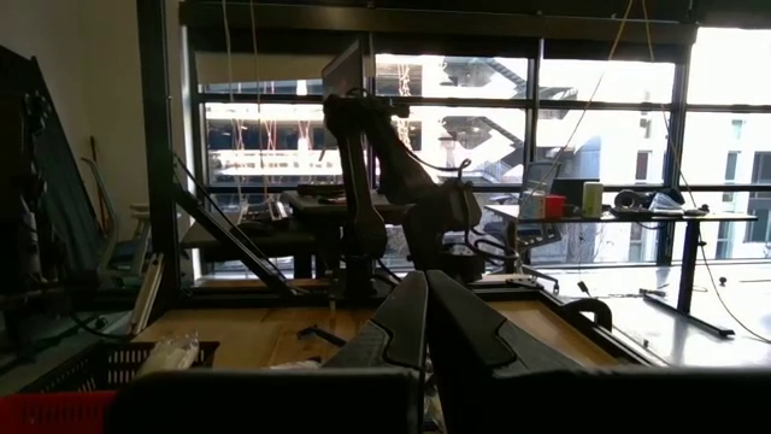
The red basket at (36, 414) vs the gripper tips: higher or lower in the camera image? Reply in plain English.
The red basket at (36, 414) is lower in the camera image.
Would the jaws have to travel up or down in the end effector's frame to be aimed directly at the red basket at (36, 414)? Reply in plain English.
Shift down.
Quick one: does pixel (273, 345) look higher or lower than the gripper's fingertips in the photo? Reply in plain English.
In the photo, pixel (273, 345) appears lower than the gripper's fingertips.
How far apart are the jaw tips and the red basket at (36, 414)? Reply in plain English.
approx 17.5 inches
